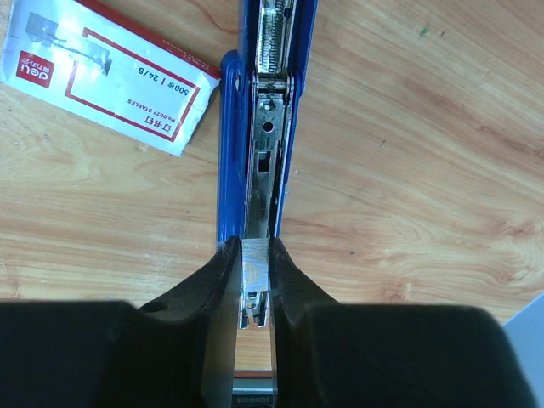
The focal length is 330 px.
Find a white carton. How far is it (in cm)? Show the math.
Location: (74, 54)
Edge pixels: (84, 116), (126, 18)
Size in pixels = √((126 - 84)² + (116 - 18)²) = 107 px
Real size ≈ 4.0 cm
Depth = focal length × real size / size in pixels = 330 × 4.0 / 107 = 12.3 cm
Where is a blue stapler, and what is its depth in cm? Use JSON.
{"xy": [263, 72], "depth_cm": 11.5}
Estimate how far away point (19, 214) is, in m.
0.161
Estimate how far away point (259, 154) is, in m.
0.129
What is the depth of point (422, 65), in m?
0.154
